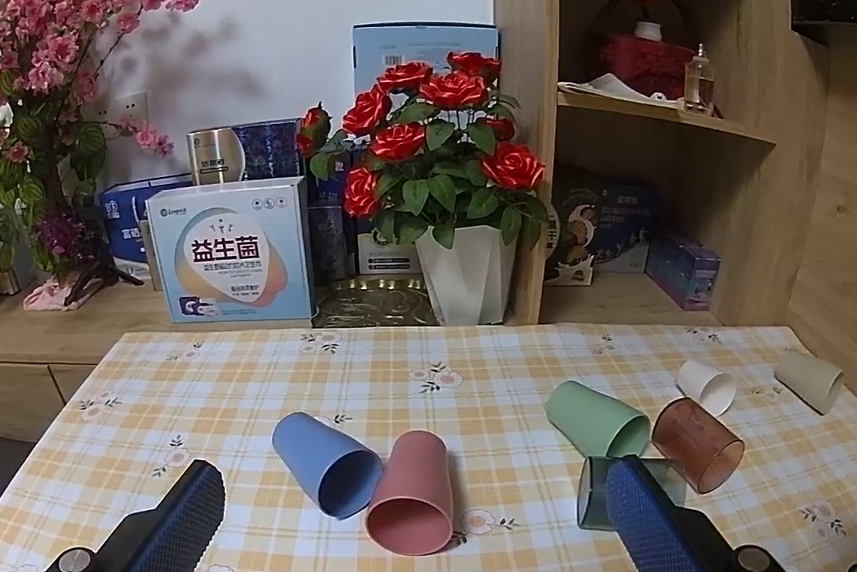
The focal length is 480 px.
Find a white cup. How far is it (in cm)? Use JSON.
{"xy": [700, 381], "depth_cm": 50.3}
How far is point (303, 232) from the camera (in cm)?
73.6
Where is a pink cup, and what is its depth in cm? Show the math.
Location: (408, 520)
Endpoints: (374, 491), (451, 495)
Apparent size = √((451 − 374)² + (495 − 491)²) = 77 px
Actual size ≈ 6.2 cm
Distance = focal length × actual size ÷ apparent size = 480 × 6.2 ÷ 77 = 38.6 cm
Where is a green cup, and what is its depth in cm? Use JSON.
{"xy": [601, 426], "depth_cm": 42.9}
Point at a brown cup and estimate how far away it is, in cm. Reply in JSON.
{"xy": [687, 437], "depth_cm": 41.5}
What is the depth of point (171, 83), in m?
0.85
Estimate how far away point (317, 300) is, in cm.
86.1
